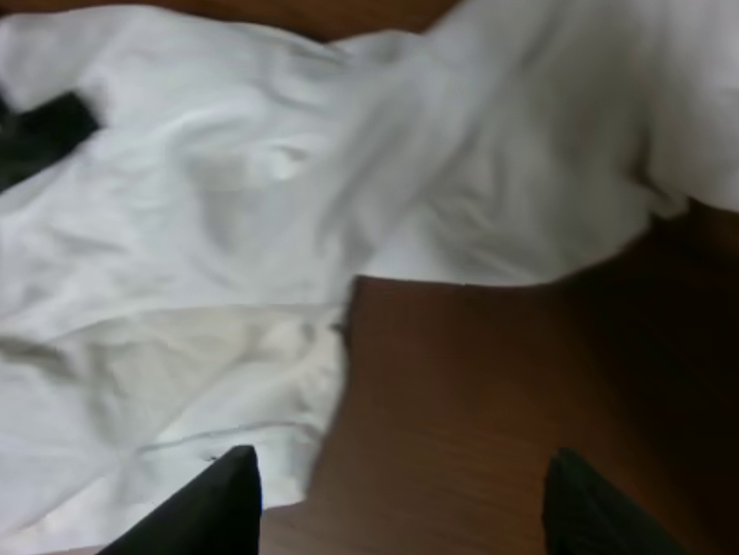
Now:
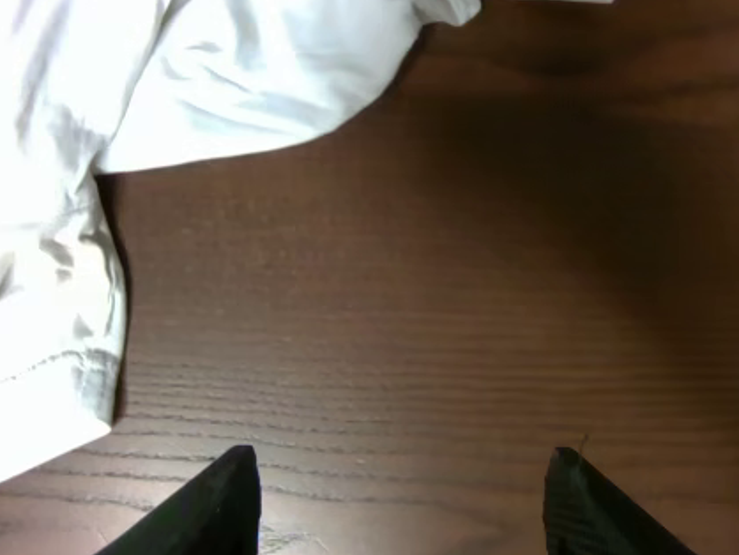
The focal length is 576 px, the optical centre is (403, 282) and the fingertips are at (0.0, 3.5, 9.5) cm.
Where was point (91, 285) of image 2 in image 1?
[321, 367]
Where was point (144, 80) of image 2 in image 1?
[413, 209]
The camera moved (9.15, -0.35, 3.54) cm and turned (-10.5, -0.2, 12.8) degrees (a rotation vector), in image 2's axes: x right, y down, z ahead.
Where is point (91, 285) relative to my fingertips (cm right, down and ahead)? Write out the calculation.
Same point in image 1: (321, 367)
Lens distortion: small
Corrected for the turn = (321, 367) rotated by (10.5, 0.2, -12.8) degrees = (333, 277)
Shift in x = 333 - 91 = 242 px
Pixels from centre = 333 - 403 = -70 px
Depth = (focal length * move right - pixels from centre * move ahead) / shift = (576 * 9.15 - (-70) * 3.54) / 242 = (5270.4 - (-247.8)) / 242 = 5518.2 / 242 = 22.8 cm
Right of the camera ~ -12.5 cm
Down from the camera ~ 0.1 cm
From the fingertips = (right, down, depth) - fingertips = (-12.5, 0.1, 22.8) - (0.0, 3.5, 9.5) = (-12.5, -3.4, 13.3) cm
Would closing now pinch that exact spot? no
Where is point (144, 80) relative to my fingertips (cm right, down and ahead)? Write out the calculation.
Same point in image 1: (413, 209)
Lens distortion: small
Corrected for the turn = (413, 209) rotated by (10.5, 0.2, -12.8) degrees = (386, 98)
Shift in x = 386 - 144 = 242 px
Pixels from centre = 386 - 403 = -17 px
Depth = (focal length * move right - pixels from centre * move ahead) / shift = (576 * 9.15 - (-17) * 3.54) / 242 = (5270.4 - (-60.18)) / 242 = 5330.58 / 242 = 22.0 cm
Right of the camera = (x - centre x) * depth / focal length = (144 - 403) * 22.0 / 576 = -9.9 cm
Down from the camera = (y - centre y) * depth / focal length = (80 - 282) * 22.0 / 576 = -7.7 cm
From the fingertips = (right, down, depth) - fingertips = (-9.9, -7.7, 22.0) - (0.0, 3.5, 9.5) = (-9.9, -11.2, 12.5) cm
Would closing now pinch that exact spot? no
